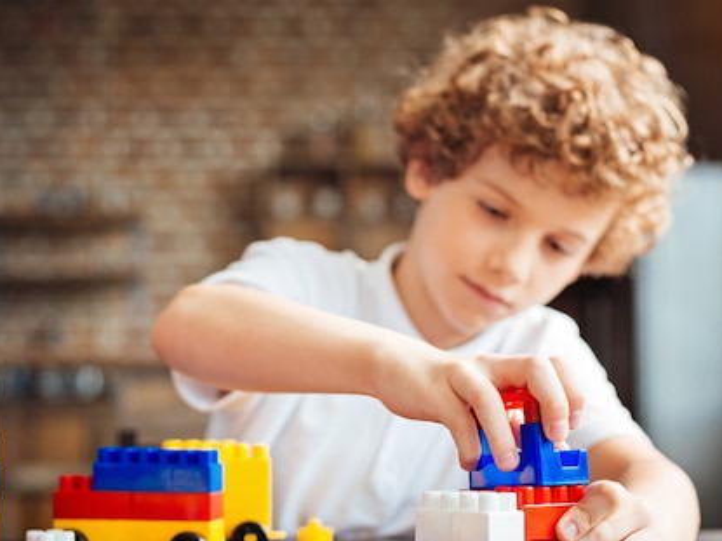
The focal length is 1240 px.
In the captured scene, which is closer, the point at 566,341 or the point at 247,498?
the point at 247,498

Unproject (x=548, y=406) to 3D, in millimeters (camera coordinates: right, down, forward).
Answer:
(121, 88, 804)

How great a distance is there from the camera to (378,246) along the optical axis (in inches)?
221

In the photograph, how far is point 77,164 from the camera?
5.82 metres

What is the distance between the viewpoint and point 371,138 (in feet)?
18.6

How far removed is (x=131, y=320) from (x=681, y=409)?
2936 mm

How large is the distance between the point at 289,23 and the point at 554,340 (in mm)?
4592

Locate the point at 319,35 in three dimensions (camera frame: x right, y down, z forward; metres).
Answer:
(-0.20, -1.13, 6.00)

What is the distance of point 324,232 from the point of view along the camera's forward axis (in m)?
5.64

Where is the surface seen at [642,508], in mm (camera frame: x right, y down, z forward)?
(201, 170, 889)

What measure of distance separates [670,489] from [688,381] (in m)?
2.64

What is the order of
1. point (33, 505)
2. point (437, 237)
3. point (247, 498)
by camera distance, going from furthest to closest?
point (33, 505)
point (437, 237)
point (247, 498)

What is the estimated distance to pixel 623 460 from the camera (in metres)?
1.27

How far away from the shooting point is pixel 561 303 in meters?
4.25

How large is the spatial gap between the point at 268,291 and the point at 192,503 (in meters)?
0.43

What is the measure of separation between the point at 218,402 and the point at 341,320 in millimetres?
441

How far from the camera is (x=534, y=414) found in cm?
83

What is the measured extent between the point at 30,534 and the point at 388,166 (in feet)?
15.7

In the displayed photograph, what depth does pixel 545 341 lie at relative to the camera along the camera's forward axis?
1.60 metres

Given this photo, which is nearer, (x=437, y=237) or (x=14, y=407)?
(x=437, y=237)

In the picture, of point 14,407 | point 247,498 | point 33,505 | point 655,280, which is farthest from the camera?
point 14,407

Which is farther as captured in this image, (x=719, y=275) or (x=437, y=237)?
(x=719, y=275)

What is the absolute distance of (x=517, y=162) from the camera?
56.6 inches
